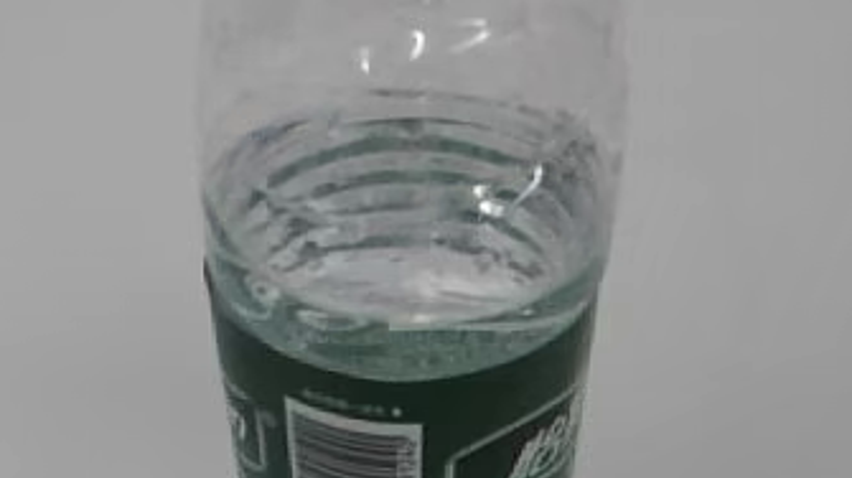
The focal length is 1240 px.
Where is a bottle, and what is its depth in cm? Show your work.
Location: (410, 314)
Endpoints: (204, 266), (604, 266)
Span in the image = 604 − 204 = 400 px
True span ≈ 5.7 cm
Depth = focal length × true span / span in the image = 1240 × 5.7 / 400 = 17.7 cm
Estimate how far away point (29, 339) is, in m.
0.303
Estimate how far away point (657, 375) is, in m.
0.284
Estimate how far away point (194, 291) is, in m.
0.314
